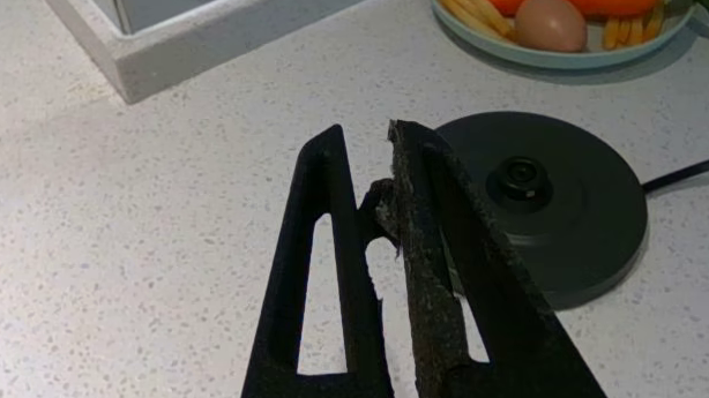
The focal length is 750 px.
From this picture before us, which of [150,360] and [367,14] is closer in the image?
[150,360]

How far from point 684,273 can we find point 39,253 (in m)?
0.354

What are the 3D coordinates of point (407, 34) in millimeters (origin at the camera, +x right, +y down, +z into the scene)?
(39, -122, 550)

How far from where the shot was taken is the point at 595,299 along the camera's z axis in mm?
393

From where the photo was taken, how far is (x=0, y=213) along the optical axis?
1.451 feet

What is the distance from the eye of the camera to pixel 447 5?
54.3cm

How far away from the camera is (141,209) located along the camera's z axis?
0.441 meters

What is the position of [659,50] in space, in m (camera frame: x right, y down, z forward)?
(0.213, -0.104, 0.525)

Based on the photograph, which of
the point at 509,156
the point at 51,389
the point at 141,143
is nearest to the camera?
the point at 51,389

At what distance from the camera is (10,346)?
0.380m

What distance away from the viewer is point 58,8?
0.564 meters

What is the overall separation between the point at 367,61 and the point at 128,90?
0.166 meters

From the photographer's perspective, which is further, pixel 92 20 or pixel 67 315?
pixel 92 20

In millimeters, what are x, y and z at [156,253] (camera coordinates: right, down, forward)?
(-111, 31, 418)

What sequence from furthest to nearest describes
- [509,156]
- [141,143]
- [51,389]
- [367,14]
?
[367,14]
[141,143]
[509,156]
[51,389]

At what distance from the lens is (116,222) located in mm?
435

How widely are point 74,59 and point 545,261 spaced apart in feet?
1.199

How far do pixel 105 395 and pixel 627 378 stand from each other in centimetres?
25.1

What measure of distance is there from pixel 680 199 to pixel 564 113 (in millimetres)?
90

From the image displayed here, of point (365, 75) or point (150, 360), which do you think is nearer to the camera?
point (150, 360)

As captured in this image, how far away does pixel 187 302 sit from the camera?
1.298 feet

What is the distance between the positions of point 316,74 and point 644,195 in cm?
23.0

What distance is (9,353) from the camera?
37.8 cm
